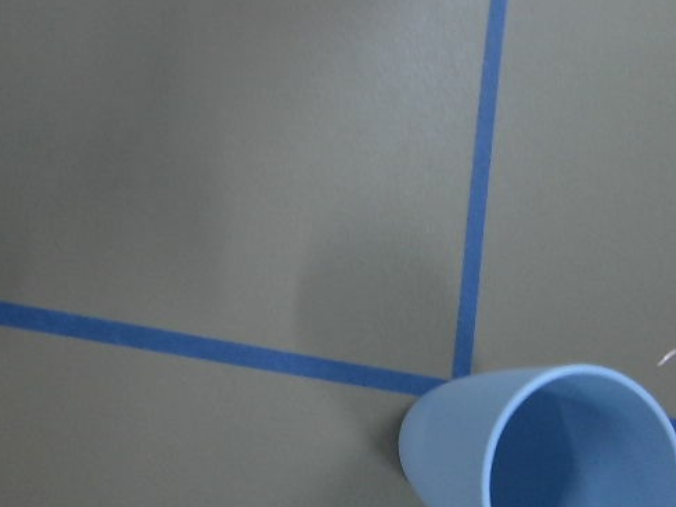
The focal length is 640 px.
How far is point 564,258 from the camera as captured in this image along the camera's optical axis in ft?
1.137

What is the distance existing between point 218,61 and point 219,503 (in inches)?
8.09

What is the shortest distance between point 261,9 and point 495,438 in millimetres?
230

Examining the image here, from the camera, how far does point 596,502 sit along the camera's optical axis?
25.5 centimetres

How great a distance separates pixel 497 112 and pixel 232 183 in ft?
0.485

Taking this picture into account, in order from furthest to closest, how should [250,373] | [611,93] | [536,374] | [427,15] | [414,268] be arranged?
[611,93] → [427,15] → [414,268] → [250,373] → [536,374]

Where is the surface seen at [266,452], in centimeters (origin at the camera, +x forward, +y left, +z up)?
(29.1, 3.3, -9.1)

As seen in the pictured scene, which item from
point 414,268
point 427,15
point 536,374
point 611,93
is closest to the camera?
point 536,374

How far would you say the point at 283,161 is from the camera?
0.312m

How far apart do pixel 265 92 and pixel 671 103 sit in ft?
0.773

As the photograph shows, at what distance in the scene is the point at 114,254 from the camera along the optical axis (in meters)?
0.285

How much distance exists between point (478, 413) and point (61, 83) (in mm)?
228

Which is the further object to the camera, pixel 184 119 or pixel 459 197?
pixel 459 197

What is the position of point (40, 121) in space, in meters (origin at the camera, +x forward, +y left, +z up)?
(0.284, 0.133, 0.059)

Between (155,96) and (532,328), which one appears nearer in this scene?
(155,96)

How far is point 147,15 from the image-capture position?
0.304 meters

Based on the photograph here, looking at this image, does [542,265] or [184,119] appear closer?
[184,119]

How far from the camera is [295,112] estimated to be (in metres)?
0.317

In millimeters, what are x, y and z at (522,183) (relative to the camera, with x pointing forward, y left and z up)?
(346, -98, 37)

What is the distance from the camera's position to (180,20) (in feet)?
1.011

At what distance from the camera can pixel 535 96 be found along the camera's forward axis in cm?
35.6

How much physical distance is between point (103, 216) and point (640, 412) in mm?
231

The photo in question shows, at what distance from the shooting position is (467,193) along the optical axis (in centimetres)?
33.7
